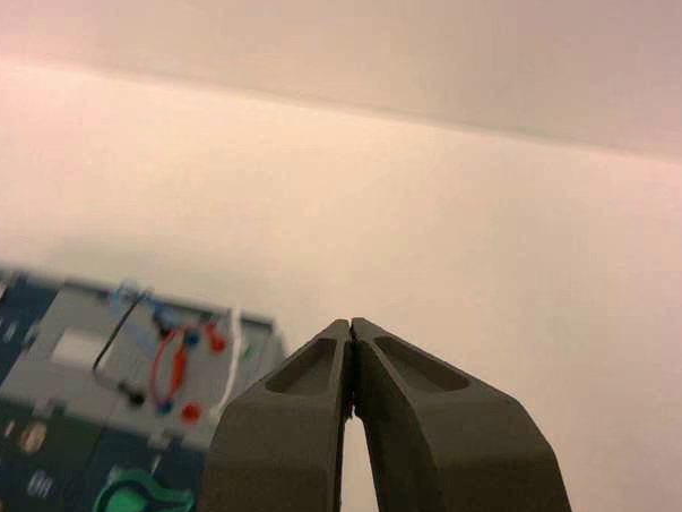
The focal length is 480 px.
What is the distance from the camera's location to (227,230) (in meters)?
0.55

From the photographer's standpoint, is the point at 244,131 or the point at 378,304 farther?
the point at 244,131

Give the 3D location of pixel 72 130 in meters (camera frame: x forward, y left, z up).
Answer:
(0.659, 0.378, 0.176)

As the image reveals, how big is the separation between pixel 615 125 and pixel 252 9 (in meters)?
0.46

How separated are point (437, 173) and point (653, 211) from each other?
243mm

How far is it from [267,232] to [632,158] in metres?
0.45

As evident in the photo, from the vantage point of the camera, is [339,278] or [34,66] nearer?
[339,278]

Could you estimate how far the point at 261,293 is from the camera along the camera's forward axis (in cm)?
50.4

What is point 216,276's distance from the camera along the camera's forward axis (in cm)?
51.6

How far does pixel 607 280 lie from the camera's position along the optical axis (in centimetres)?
50.1

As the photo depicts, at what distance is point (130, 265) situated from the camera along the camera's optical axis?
0.53 meters

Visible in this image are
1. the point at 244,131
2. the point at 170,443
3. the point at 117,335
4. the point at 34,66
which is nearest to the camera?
the point at 170,443

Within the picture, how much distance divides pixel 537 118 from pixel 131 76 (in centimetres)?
58.9

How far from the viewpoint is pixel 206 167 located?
0.61 metres

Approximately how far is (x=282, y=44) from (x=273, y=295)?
33.3 centimetres

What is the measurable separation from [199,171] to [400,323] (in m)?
0.32

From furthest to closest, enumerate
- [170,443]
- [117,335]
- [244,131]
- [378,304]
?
[244,131], [378,304], [117,335], [170,443]

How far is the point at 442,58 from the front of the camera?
570mm

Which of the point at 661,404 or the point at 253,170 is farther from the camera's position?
the point at 253,170

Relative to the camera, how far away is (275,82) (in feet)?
2.18

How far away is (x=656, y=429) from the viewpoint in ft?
1.36

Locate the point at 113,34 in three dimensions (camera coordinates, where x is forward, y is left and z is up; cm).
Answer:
(67.9, 33.0, 32.1)

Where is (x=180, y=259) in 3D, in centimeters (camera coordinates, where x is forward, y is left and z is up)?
(53.0, 18.0, -0.4)
